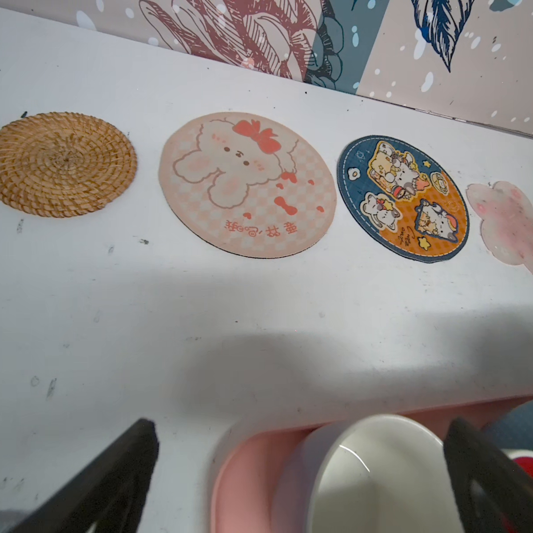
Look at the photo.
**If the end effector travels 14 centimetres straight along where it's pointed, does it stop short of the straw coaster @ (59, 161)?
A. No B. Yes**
B

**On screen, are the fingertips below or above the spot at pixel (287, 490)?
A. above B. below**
A

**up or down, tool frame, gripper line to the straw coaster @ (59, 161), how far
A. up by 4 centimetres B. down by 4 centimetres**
A

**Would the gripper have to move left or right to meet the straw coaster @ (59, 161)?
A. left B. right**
A

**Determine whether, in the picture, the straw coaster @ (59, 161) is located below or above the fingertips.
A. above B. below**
A

